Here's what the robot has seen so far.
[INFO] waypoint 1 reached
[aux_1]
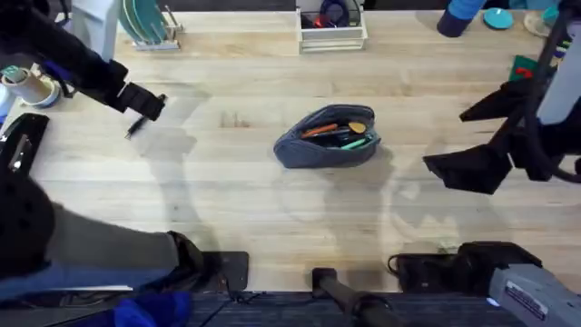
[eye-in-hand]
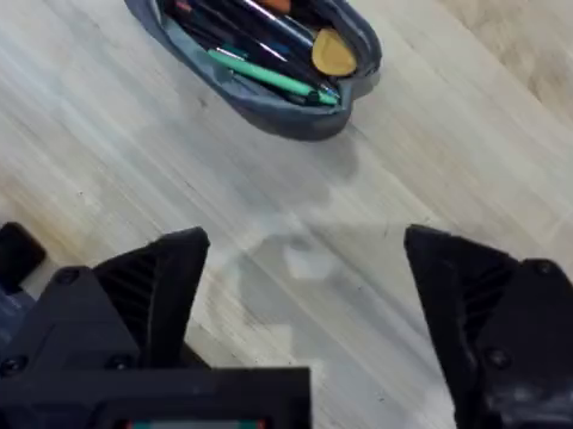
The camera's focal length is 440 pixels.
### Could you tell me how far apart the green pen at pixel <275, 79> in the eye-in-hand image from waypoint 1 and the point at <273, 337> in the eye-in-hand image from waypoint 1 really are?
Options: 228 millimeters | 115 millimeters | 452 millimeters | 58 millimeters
228 millimeters

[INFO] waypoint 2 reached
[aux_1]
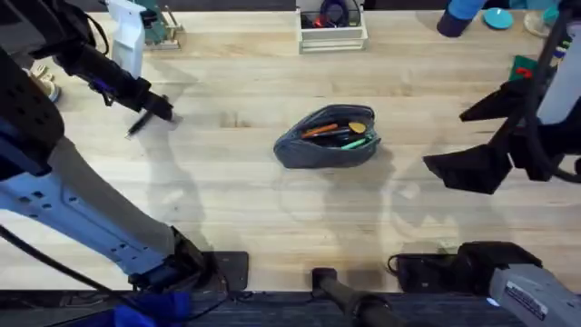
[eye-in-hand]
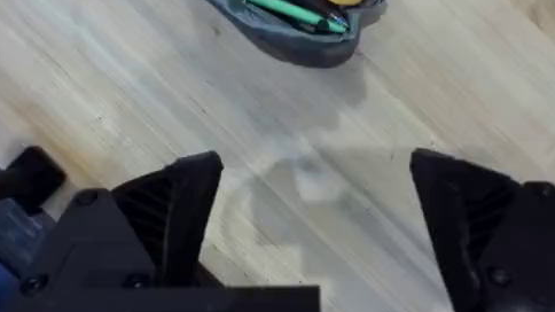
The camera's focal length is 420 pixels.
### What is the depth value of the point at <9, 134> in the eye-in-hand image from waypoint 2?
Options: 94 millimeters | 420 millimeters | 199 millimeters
420 millimeters

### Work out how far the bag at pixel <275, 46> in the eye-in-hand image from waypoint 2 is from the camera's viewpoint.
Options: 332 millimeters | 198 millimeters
332 millimeters

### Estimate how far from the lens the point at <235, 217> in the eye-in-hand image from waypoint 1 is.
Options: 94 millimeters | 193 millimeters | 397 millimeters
397 millimeters

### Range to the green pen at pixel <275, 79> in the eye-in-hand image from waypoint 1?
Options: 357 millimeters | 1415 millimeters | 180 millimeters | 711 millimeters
357 millimeters

